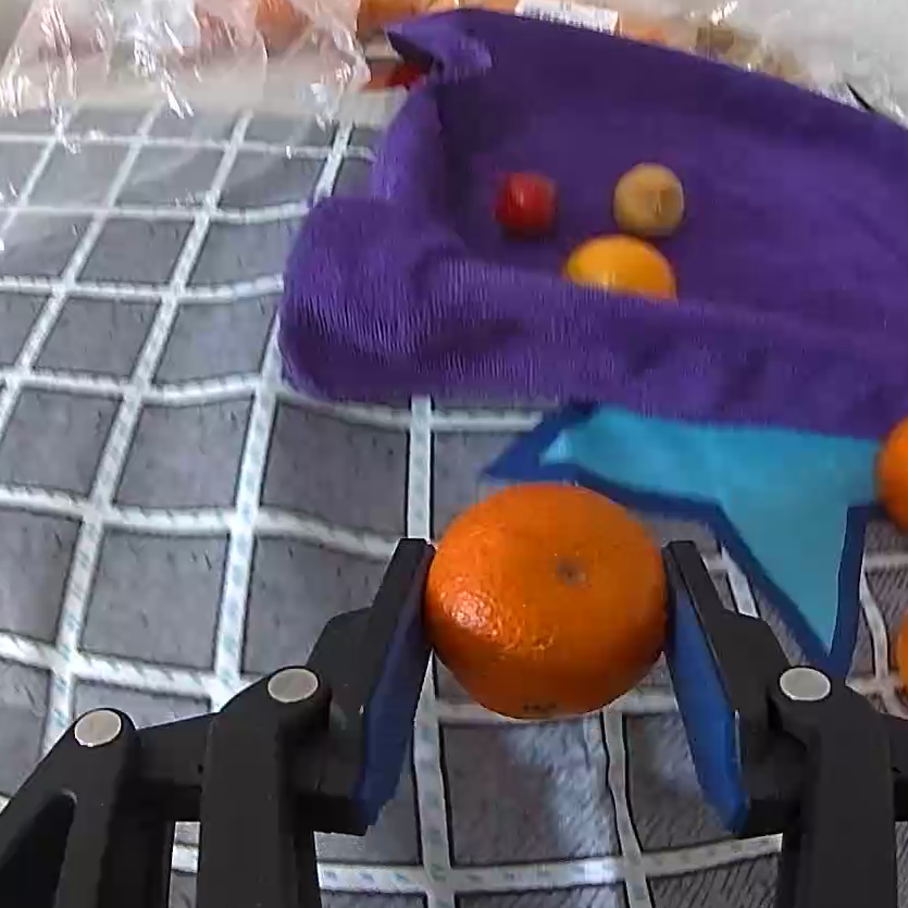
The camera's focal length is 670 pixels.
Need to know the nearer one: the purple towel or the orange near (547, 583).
the orange
